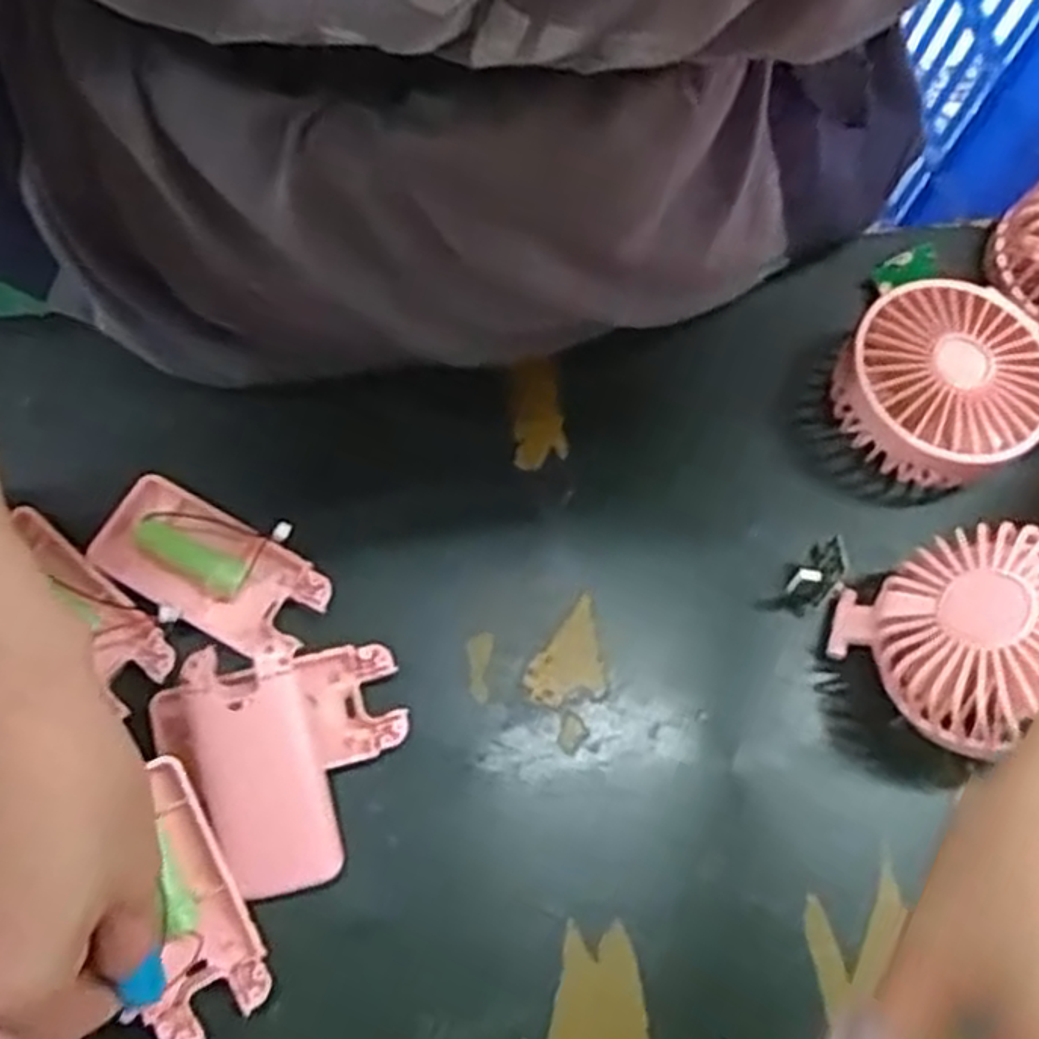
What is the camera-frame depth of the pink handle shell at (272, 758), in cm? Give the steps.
Edges: (211, 647), (285, 894)
True size across the line of sight ≈ 9.6 cm
Size in pixels = √((285 - 211)² + (894 - 647)²) = 258 px
Focal length ≈ 1030 px
Depth = focal length · true size / size in pixels = 1030 · 9.6 / 258 = 38.3 cm
